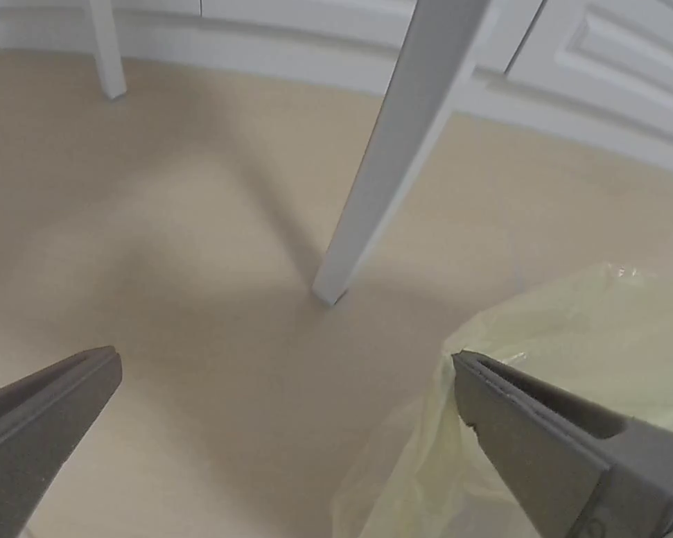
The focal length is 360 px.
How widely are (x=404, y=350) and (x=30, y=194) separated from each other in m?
0.404

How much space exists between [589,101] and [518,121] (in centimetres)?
11.2

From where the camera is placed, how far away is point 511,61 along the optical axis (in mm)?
396

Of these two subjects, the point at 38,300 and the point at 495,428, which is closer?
the point at 495,428

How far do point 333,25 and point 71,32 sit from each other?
38.7 centimetres

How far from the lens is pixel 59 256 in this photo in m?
0.278

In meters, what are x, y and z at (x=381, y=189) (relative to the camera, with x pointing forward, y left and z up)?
(0.174, -0.023, 0.038)

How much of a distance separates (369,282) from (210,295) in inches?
5.65

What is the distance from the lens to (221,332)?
0.955 feet

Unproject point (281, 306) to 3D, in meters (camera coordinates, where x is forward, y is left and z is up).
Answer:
(0.313, 0.046, -0.033)

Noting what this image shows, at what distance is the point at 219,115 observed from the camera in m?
0.394

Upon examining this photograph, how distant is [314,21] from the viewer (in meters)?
0.354

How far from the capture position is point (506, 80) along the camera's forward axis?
1.415 ft

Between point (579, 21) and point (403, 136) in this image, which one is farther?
point (579, 21)

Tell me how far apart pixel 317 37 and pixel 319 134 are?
0.127 meters

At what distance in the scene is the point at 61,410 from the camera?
0.215 feet

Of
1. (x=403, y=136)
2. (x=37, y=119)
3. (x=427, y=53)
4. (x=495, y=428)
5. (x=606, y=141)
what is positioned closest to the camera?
(x=495, y=428)

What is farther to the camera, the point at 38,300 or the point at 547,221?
the point at 547,221

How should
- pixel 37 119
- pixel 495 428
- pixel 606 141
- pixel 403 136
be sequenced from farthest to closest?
pixel 606 141, pixel 37 119, pixel 403 136, pixel 495 428

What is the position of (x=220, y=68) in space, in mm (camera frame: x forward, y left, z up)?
(429, 159, 275)

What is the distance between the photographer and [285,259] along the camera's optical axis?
1.091ft

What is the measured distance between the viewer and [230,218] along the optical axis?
1.110 ft

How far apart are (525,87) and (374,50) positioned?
0.226 m
